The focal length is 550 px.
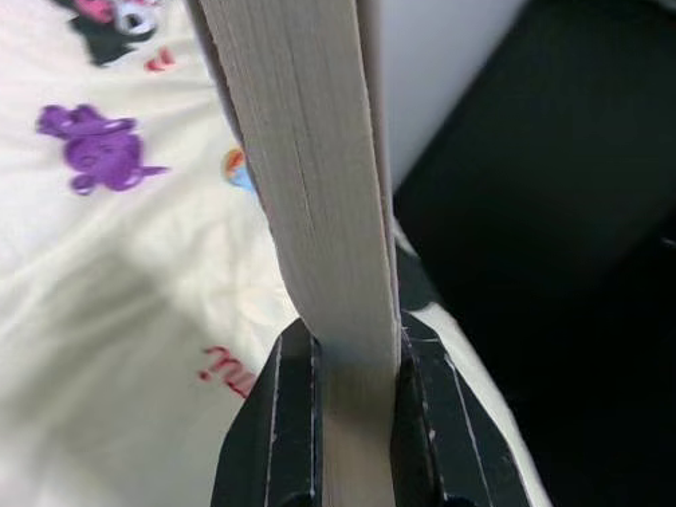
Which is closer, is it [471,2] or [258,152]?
[258,152]

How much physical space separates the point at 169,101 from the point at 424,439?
541mm

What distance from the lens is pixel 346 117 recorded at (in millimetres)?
68

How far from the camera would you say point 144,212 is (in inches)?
14.44

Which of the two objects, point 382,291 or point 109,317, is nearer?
point 382,291

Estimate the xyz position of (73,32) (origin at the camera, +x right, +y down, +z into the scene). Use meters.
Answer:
(-0.264, -0.220, 0.533)

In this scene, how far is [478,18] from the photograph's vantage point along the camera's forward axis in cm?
91.7

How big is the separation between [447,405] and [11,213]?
303 millimetres

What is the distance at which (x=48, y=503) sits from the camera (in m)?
0.230

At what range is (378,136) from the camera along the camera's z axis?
69 millimetres

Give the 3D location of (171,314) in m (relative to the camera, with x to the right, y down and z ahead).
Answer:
(-0.095, 0.035, 0.306)

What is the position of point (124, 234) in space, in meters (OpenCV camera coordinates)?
(-0.134, -0.012, 0.337)

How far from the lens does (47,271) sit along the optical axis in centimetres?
28.4

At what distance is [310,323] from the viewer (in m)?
0.085

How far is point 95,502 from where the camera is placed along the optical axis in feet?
0.770

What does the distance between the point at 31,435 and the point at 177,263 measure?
0.128 metres

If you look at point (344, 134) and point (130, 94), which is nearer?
point (344, 134)

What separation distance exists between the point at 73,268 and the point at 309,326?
24.9cm

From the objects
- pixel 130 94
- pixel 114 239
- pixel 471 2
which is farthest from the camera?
pixel 471 2

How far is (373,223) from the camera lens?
0.073 metres

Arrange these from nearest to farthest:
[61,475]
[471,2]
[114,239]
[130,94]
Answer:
[61,475] → [114,239] → [130,94] → [471,2]

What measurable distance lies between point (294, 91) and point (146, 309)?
258mm
